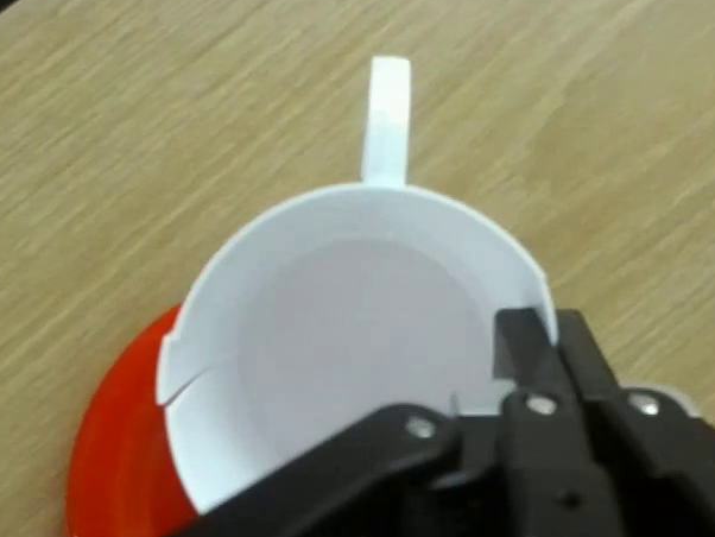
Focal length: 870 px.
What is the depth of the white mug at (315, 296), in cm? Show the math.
Physical span ≈ 7.3 cm
Endpoints: (158, 398), (462, 203)
Span in pixels = √((462 − 158)² + (398 − 203)²) = 361 px
Distance from the camera = focal length × physical span ÷ span in pixels = 870 × 7.3 ÷ 361 = 17.6 cm
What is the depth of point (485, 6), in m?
0.28
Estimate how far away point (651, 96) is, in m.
0.29
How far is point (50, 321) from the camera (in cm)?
25.5
